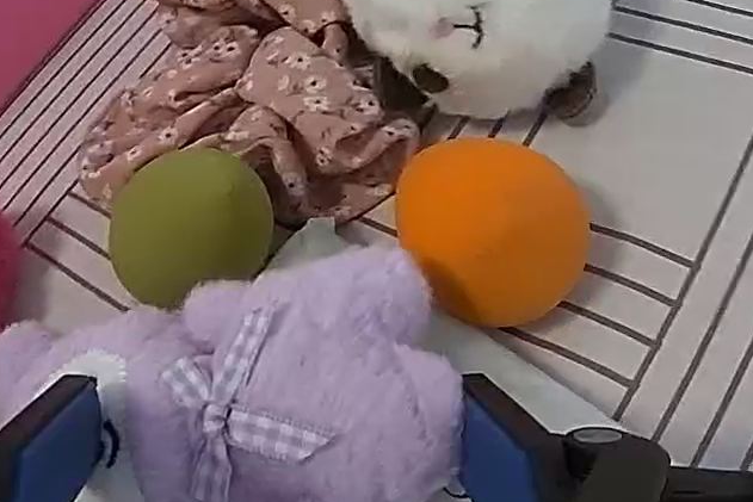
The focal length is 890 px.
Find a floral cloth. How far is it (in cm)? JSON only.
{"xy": [267, 79], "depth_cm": 22.9}
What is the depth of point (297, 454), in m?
0.135
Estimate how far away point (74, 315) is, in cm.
25.3
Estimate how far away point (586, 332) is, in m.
0.189
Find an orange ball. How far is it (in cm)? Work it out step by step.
Pixel: (493, 224)
Edge pixels: (492, 138), (492, 326)
Size in the image = 326 - 138 = 188 px
Real size: about 4.0 cm
Distance from the camera = focal length * real size / size in the image = 890 * 4.0 / 188 = 18.9 cm
